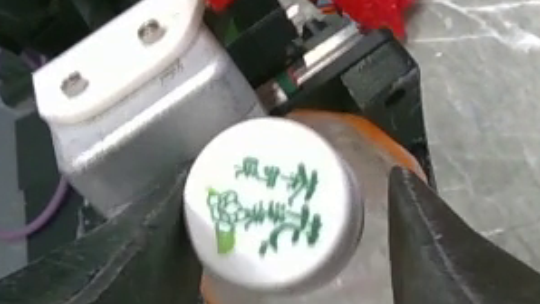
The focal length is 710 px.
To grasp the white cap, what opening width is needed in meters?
0.030 m

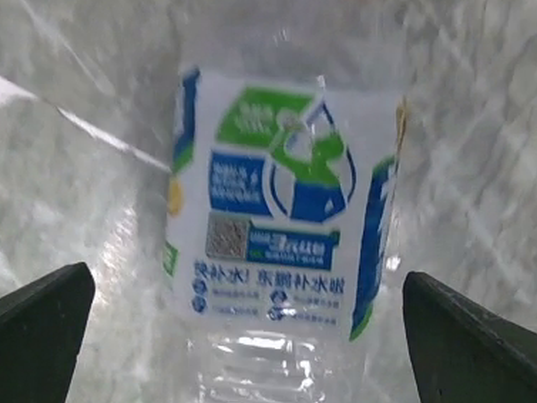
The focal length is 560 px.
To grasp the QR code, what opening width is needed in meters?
0.011 m

